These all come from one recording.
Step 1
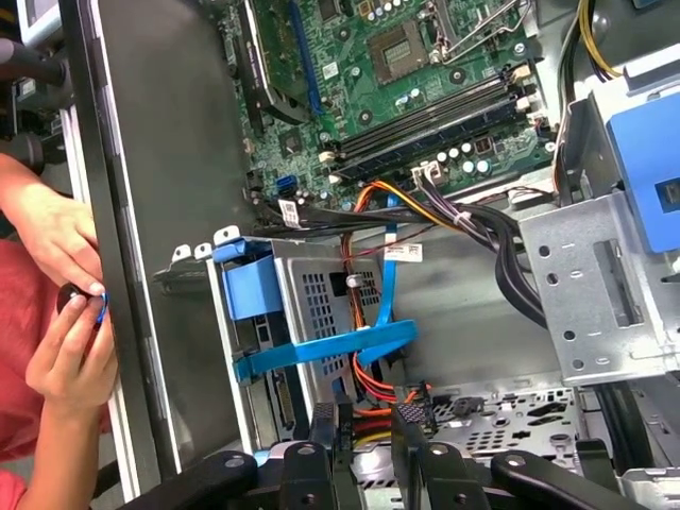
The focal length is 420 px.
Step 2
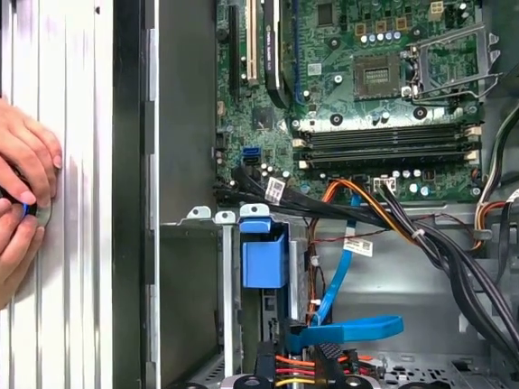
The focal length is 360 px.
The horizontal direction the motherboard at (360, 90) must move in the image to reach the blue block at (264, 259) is left.
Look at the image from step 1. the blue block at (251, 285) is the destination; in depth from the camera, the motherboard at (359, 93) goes closer
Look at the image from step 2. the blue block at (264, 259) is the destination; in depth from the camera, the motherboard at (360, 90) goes closer
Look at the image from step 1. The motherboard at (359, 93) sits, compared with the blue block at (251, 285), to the right in the photo.
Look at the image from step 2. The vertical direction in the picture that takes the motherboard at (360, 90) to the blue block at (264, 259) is down.
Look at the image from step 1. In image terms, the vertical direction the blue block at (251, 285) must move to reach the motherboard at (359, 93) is up.
